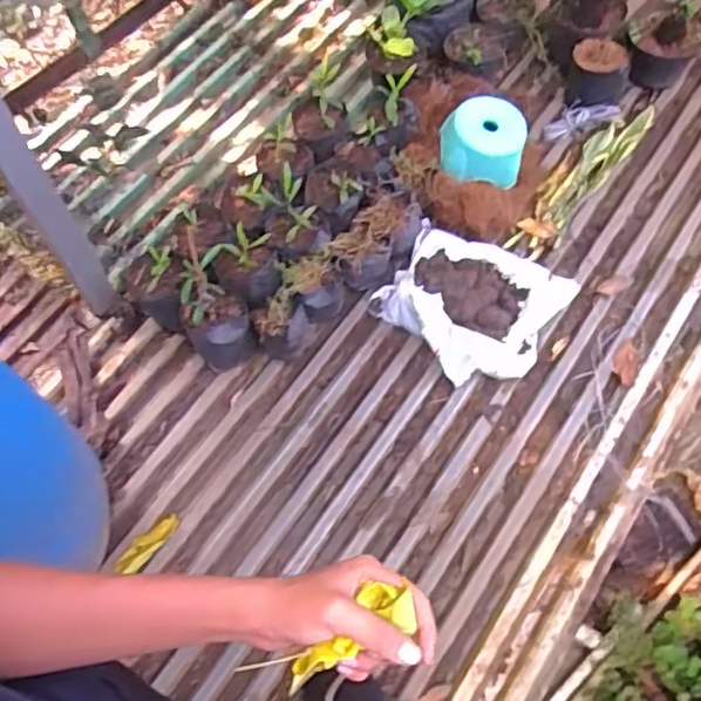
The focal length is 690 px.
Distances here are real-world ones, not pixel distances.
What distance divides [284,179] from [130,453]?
0.727 metres

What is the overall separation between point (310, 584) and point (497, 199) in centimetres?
143.4

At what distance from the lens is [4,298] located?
67.74 inches

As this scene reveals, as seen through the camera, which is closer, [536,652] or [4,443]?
[4,443]

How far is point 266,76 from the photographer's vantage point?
1.993 m

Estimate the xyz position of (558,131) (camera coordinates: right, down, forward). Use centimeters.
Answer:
(57.2, -60.1, 188.8)

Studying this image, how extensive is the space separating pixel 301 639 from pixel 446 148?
59.09 inches

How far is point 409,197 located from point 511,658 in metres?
1.057

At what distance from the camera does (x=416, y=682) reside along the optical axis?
1330mm

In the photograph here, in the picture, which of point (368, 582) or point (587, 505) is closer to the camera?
point (368, 582)

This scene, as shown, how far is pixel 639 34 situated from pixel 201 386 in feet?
4.959

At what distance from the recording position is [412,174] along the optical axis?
67.76 inches

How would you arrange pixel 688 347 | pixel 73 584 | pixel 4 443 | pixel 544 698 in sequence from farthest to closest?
pixel 688 347
pixel 544 698
pixel 4 443
pixel 73 584

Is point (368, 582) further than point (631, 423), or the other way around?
point (631, 423)

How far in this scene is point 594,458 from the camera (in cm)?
150.8

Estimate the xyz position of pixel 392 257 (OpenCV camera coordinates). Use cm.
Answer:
(10.2, -22.9, 168.8)

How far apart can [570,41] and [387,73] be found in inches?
21.39

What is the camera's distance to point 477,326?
159.4 cm

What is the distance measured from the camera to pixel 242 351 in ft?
5.244

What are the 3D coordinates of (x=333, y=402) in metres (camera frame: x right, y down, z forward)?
(-0.040, 0.122, 1.604)

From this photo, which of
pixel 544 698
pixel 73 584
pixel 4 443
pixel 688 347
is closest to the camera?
pixel 73 584

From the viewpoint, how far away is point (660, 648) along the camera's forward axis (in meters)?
1.230

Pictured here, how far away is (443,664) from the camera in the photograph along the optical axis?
1342 mm
